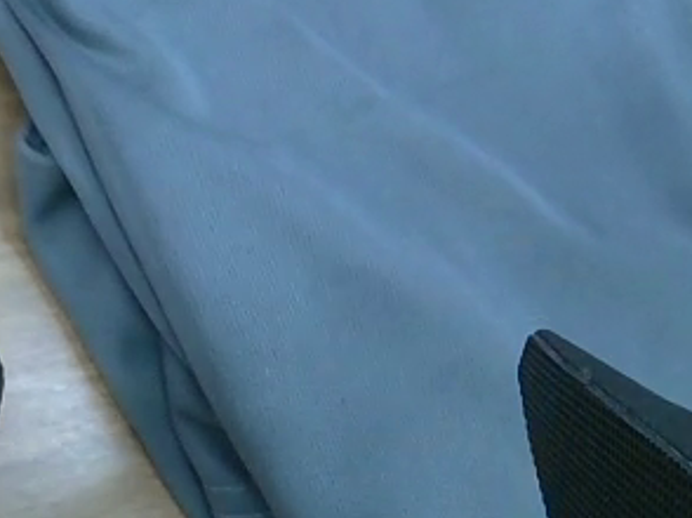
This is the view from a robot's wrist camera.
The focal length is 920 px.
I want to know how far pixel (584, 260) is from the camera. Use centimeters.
27.6 centimeters
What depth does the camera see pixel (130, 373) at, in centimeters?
20.1 centimeters
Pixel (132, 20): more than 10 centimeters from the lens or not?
yes
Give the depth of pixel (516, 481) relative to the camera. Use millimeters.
233 millimeters
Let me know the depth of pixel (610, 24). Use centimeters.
31.3 centimeters
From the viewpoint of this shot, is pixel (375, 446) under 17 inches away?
yes
